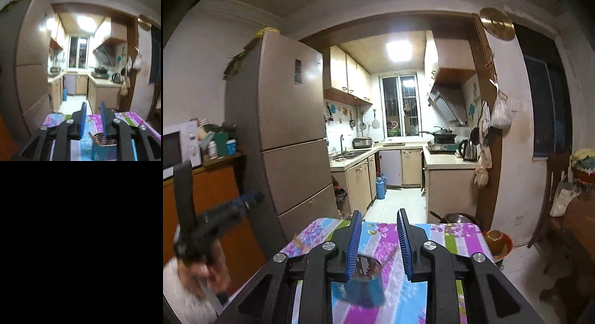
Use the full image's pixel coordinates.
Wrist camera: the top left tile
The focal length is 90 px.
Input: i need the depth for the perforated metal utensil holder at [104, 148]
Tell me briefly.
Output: It's roughly 23 centimetres from the lens.
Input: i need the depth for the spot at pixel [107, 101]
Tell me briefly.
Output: It's roughly 157 centimetres from the lens.
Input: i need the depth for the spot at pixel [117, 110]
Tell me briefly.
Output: It's roughly 155 centimetres from the lens.
